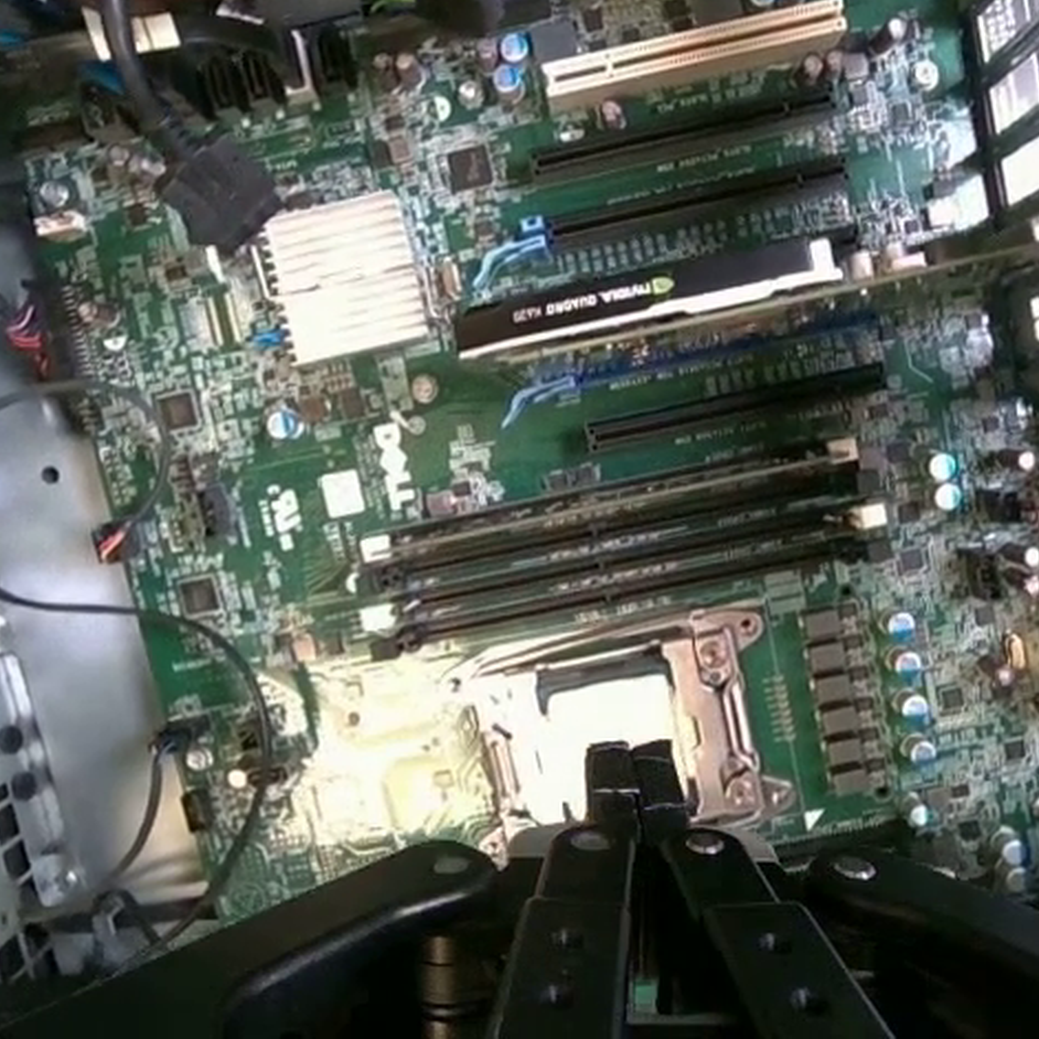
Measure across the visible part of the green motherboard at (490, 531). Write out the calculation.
Real size ≈ 27.2 cm
Edge pixels: (174, 610), (1015, 400)
Apparent size = √((1015 - 174)² + (610 - 400)²) = 867 px
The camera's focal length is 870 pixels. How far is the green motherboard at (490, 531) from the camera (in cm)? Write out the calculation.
Distance from the camera = focal length × real size / apparent size = 870 × 27.2 / 867 = 27.3 cm
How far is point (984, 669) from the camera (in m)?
0.27
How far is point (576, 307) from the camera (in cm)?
19.6
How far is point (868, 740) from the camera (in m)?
0.27
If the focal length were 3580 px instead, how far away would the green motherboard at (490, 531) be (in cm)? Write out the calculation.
Distance from the camera = focal length × real size / apparent size = 3580 × 27.2 / 867 = 112.3 cm
